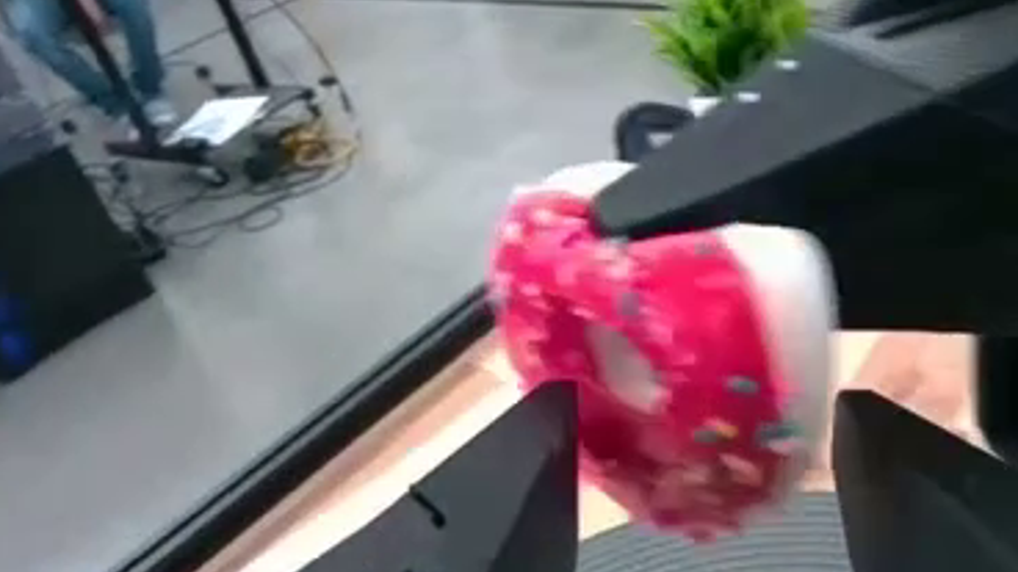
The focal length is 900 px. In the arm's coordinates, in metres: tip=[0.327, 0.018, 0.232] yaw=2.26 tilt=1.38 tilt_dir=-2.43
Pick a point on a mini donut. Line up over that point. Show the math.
Mini donut: at (656, 385)
Where the gripper would land: (719, 425)
Offset right in the image ≈ -0.006 m
Offset up in the image ≈ -0.007 m (measured parallel to the ground, though from here the point appears above the landing spot)
Image right, in the arm's axes = (cos(yaw), sin(yaw)) = (cos(2.26), sin(2.26)) = (-0.636, 0.772)
Image up, in the arm's axes = (-sin(yaw), cos(yaw)) = (-0.772, -0.636)
Move = offset right × image right + offset up × image up = -0.006 × (-0.636, 0.772) + (-0.007) × (-0.772, -0.636) = (0.009, 0.000) m
Target = tip + move = (0.327, 0.018) + (0.009, 0.000) = (0.336, 0.018) m
Distance to move = √(0.009² + 0.000²) = 0.009 m
Already lined up (within 0.02 m)? 0.009 < 0.02, so yes
